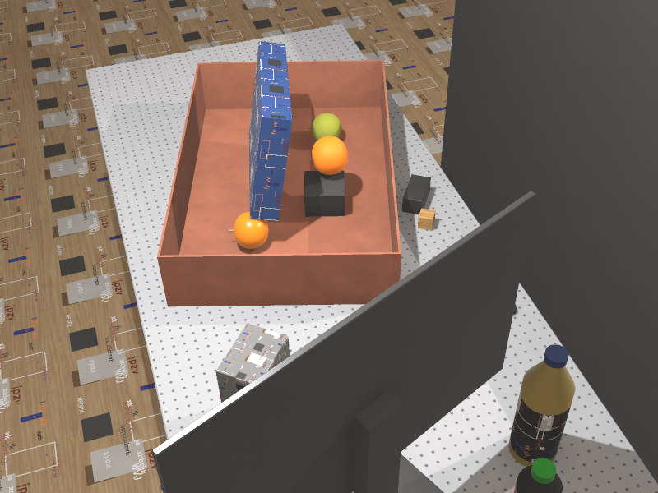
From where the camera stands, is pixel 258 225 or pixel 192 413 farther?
pixel 258 225

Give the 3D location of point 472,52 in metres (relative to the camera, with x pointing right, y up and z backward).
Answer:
(0.375, 0.509, -2.239)

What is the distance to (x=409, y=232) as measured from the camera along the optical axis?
1.611 m

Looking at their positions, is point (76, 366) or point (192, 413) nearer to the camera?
point (192, 413)

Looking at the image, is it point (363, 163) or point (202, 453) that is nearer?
point (202, 453)

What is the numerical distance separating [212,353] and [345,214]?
0.404 m

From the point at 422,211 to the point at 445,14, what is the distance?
2.360 metres

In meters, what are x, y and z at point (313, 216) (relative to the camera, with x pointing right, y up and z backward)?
(-0.029, 0.058, -1.645)

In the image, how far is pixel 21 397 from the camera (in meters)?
2.282

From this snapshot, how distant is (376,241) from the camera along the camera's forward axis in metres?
1.592

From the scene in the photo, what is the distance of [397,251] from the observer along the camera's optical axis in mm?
1421

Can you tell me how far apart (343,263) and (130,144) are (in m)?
0.662

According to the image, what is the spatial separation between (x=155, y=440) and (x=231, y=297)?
2.821 feet

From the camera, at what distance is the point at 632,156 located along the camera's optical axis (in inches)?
65.15

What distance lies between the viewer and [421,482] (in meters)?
1.215

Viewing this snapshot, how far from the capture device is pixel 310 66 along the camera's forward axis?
1840mm

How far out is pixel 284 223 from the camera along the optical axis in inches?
64.30

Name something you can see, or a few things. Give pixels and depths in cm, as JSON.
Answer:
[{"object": "bottle", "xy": [542, 408], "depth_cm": 114.3}, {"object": "box", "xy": [269, 131], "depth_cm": 143.5}]
